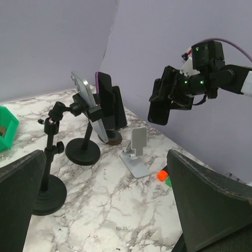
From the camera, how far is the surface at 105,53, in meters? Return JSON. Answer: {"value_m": 1.014}
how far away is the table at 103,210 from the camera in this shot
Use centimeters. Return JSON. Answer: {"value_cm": 51.5}
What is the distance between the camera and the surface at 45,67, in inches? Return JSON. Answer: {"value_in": 31.1}
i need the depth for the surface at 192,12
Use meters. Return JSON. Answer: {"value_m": 0.740}
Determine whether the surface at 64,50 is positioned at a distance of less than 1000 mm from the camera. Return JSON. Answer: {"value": true}
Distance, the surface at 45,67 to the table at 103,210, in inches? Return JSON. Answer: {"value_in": 22.9}
